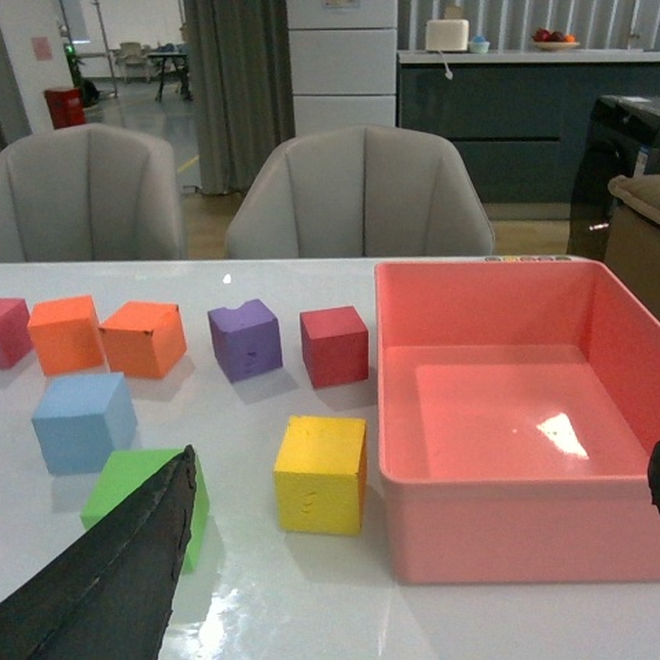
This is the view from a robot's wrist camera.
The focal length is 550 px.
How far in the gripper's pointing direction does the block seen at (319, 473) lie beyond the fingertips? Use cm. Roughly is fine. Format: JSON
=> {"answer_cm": 20}
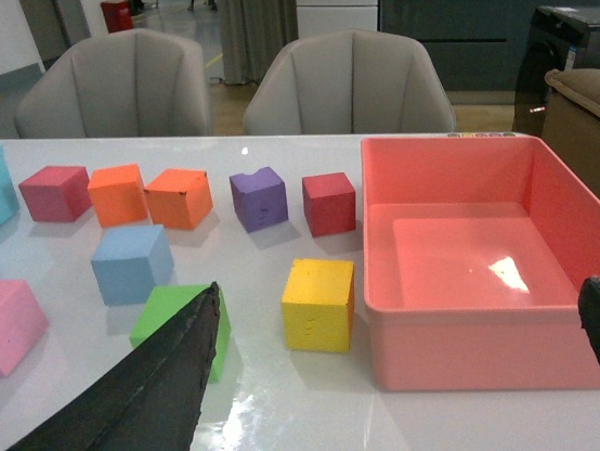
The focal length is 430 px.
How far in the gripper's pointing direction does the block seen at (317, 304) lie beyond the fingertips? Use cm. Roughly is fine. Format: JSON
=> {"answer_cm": 20}
